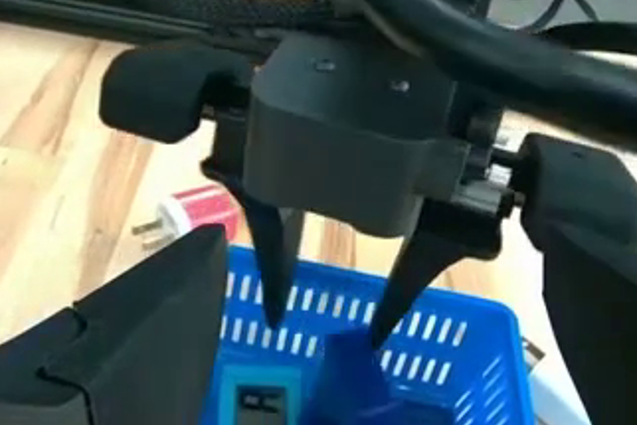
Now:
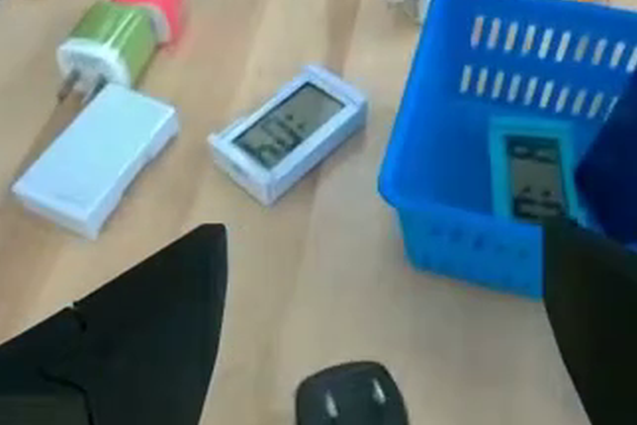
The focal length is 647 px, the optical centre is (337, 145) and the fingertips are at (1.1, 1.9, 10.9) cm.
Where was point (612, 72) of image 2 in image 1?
[337, 320]
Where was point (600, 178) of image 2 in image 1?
out of view
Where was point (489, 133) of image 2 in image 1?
[222, 383]
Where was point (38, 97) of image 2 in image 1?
out of view
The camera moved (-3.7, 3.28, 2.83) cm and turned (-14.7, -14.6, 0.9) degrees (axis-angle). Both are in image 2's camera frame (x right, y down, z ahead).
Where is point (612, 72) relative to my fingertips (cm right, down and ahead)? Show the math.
In image 1: (337, 320)
Lens distortion: small
Without the rotation = (337, 320) rotated by (14.7, 14.6, -0.9) degrees = (505, 151)
Shift in x = 505 − 612 = -107 px
Pixels from centre = 505 − 337 = 168 px
Depth = (focal length × move right − pixels from centre × move ahead) ÷ shift = (647 × (-3.7) − 168 × 2.83) ÷ (-107) = (-2393.9 − 475.44) ÷ (-107) = -2869.34 ÷ (-107) = 26.8 cm
Right of the camera = (x − centre x) × depth ÷ focal length = (612 − 337) × 26.8 ÷ 647 = 11.4 cm
Down from the camera = (y − centre y) × depth ÷ focal length = (72 − 145) × 26.8 ÷ 647 = -3.0 cm
From the fingertips = (right, down, depth) − fingertips = (11.4, -3.0, 26.8) − (1.1, 1.9, 10.9) = (10.3, -4.9, 15.9) cm
Would closing now pinch that exact spot? no
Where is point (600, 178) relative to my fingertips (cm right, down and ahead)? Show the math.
In image 1: out of view, so can't triangulate
Depth ≈ 24.7 cm
Right of the camera = (x − centre x) × depth ÷ focal length = (600 − 337) × 24.7 ÷ 647 = 10.0 cm
Down from the camera = (y − centre y) × depth ÷ focal length = (178 − 145) × 24.7 ÷ 647 = 1.3 cm
From the fingertips = (right, down, depth) − fingertips = (10.0, 1.3, 24.7) − (1.1, 1.9, 10.9) = (8.9, -0.6, 13.8) cm
Would closing now pinch that exact spot? no
